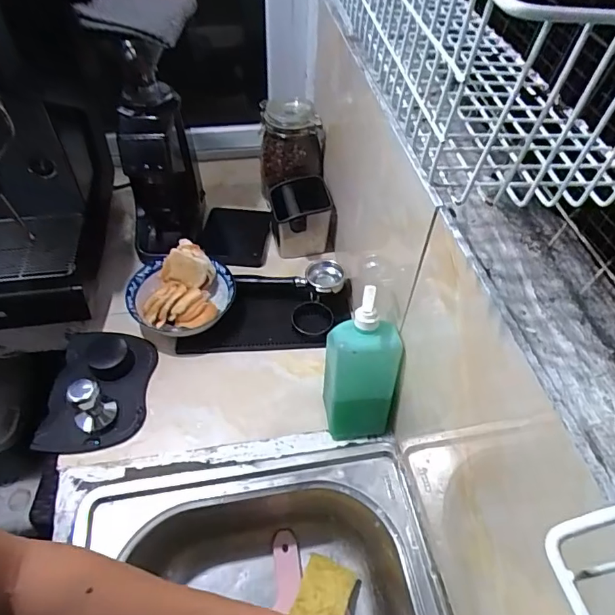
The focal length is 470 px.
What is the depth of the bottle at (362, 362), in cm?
61.0
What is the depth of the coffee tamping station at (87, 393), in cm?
68.9
